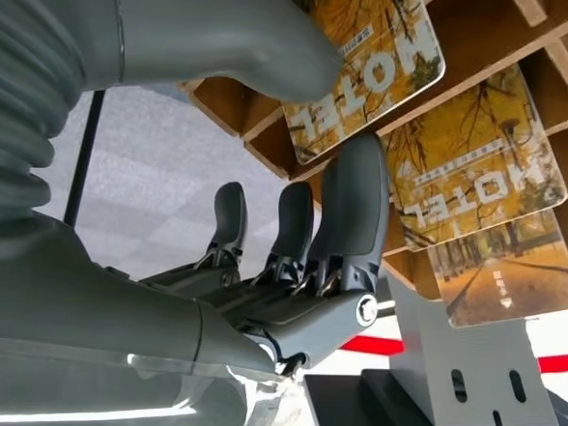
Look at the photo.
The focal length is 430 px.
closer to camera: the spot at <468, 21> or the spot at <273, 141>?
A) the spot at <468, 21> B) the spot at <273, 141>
A
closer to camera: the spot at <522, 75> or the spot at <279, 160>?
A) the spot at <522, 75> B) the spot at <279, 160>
A
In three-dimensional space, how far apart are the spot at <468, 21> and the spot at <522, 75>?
23 millimetres
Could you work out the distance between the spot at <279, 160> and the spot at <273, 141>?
8 millimetres
